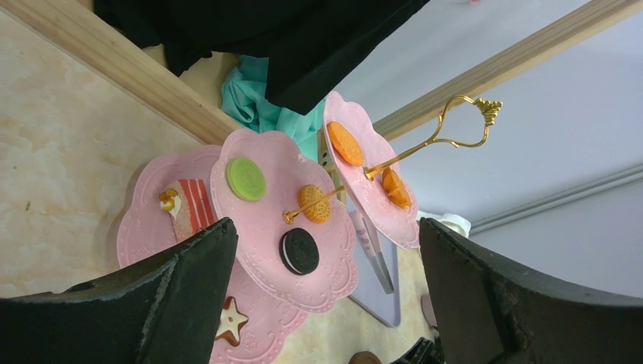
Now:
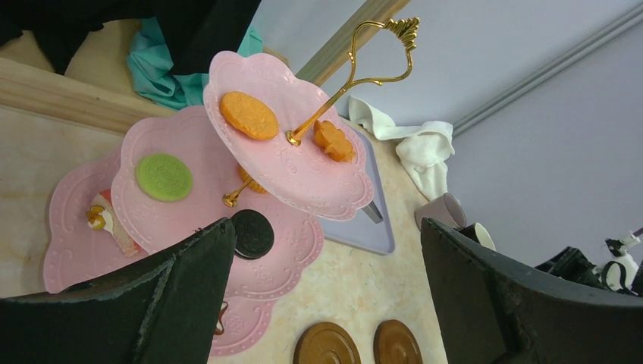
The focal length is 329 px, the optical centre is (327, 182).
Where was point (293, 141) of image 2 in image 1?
[368, 176]
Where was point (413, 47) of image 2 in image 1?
[491, 123]
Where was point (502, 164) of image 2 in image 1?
hidden
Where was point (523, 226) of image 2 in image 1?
hidden
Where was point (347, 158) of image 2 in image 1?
[405, 205]
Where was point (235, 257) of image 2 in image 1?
[283, 266]
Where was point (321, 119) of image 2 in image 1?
[391, 167]
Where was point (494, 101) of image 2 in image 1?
[514, 210]
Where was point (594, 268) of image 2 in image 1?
out of view
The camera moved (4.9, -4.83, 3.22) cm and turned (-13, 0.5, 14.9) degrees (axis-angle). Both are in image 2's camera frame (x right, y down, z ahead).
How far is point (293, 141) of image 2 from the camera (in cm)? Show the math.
Match in image 1: (368, 176)
Lens distortion: small
Without the rotation = (368, 176) rotated by (13, -0.5, -14.9) degrees = (354, 90)
Disparity in x = 354 - 293 = 61 px
Pixels from centre = 354 - 327 = 27 px
Depth = (focal length * move right - pixels from centre * move ahead) / disparity = (329 * 4.9 - 27 * 3.22) / 61 = (1612.1 - 86.94) / 61 = 1525.16 / 61 = 25.0 cm
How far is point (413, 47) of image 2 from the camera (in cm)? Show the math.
Match in image 1: (491, 123)
Lens distortion: small
Without the rotation = (491, 123) rotated by (13, -0.5, -14.9) degrees = (469, -2)
Disparity in x = 469 - 413 = 56 px
Pixels from centre = 469 - 327 = 142 px
Depth = (focal length * move right - pixels from centre * move ahead) / disparity = (329 * 4.9 - 142 * 3.22) / 56 = (1612.1 - 457.24) / 56 = 1154.86 / 56 = 20.6 cm
